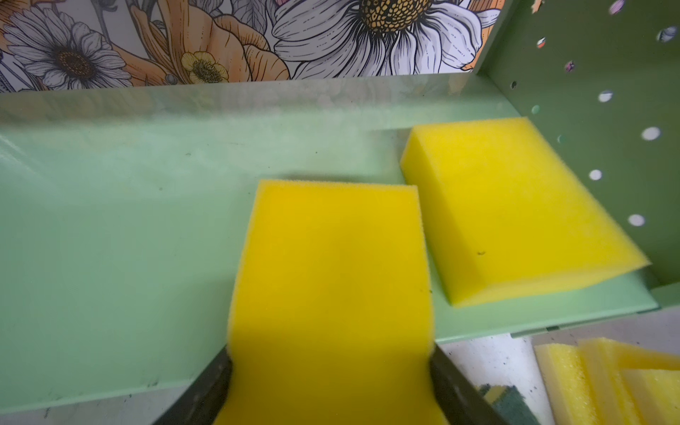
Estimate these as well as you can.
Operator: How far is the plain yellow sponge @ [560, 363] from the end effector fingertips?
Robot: roughly 0.222m
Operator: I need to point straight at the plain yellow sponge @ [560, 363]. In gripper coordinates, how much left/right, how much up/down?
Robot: right 0.187m, then down 0.106m
